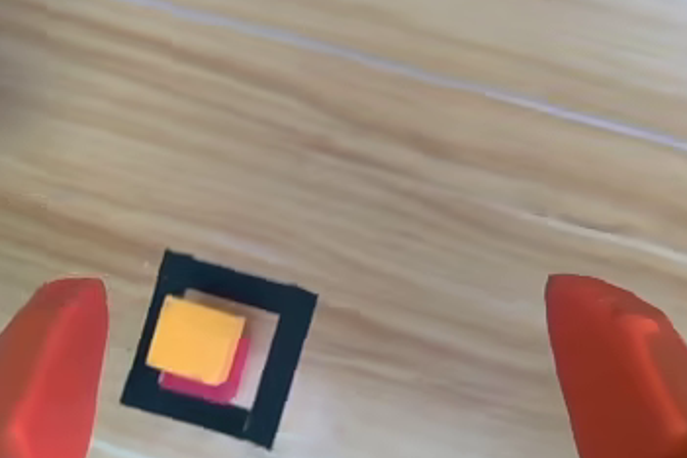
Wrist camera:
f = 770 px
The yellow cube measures 0.044 m across.
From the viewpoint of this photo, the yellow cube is 0.409 m away.
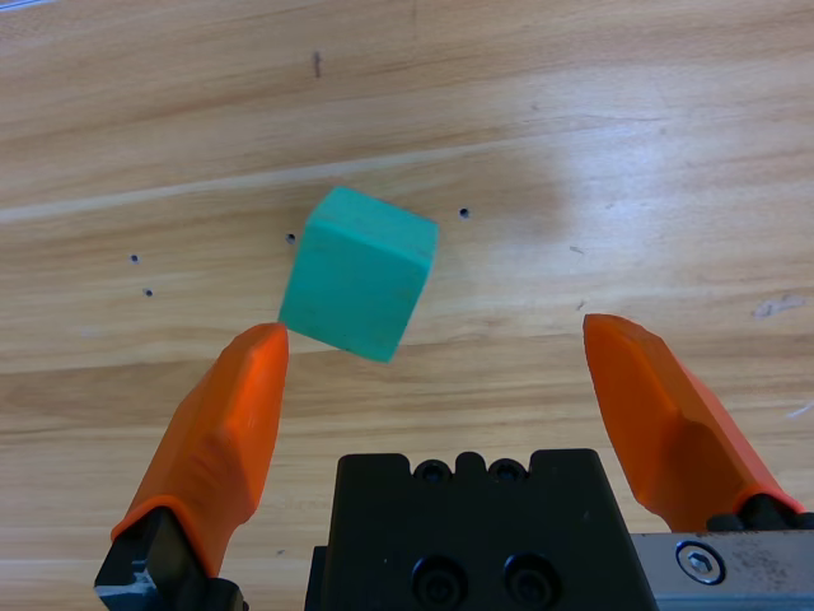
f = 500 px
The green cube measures 0.039 m across.
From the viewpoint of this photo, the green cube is 0.151 m away.
